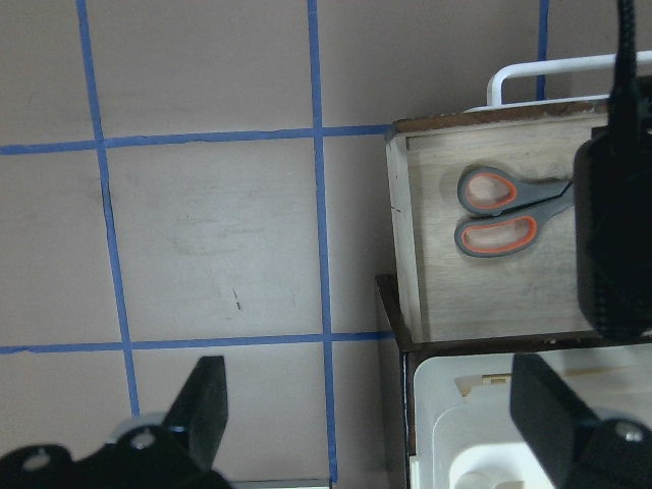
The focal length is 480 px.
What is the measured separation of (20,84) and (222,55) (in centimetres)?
22.0

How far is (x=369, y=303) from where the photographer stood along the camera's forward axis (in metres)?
0.553

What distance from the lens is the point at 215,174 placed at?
1.726ft

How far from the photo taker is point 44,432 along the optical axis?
0.588m

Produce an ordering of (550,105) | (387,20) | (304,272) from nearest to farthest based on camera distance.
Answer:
(550,105), (387,20), (304,272)

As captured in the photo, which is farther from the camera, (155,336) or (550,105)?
(155,336)

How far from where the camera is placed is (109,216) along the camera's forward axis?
0.535m

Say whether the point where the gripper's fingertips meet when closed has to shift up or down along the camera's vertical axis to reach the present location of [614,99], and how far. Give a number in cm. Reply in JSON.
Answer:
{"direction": "up", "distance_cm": 10.3}

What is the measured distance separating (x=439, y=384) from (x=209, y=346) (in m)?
0.338

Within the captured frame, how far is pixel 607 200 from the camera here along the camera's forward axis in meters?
0.197

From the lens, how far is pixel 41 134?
0.518 metres

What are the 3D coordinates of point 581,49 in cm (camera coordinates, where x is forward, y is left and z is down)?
(49.9, -25.9, -20.4)

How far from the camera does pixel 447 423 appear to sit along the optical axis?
273mm

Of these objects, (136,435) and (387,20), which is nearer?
(136,435)

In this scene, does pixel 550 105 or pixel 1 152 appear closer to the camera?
pixel 550 105

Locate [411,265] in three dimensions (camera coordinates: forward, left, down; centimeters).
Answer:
(38.6, -6.2, 1.8)

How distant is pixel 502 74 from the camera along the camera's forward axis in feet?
1.174

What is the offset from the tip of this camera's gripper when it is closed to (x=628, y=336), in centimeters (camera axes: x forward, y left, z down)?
(5.4, -12.1, 0.4)

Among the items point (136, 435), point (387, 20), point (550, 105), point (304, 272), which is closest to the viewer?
point (136, 435)

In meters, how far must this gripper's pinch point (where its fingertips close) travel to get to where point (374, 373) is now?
0.429

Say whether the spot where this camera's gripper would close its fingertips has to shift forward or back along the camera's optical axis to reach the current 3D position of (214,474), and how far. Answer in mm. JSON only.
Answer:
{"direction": "back", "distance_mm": 77}

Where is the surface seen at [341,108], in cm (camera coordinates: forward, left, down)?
(51.1, -0.8, -14.4)

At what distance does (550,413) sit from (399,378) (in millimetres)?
248

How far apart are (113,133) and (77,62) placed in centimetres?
8.0

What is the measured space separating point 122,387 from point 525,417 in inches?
21.85

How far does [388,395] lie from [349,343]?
0.106 metres

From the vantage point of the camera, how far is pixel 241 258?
54.4 centimetres
